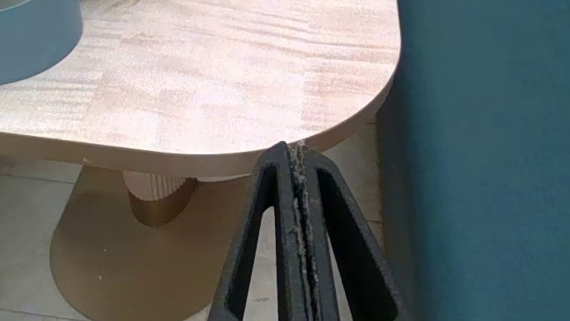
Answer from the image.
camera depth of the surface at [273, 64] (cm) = 37
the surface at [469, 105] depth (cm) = 79
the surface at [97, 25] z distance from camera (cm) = 39
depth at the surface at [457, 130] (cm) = 76
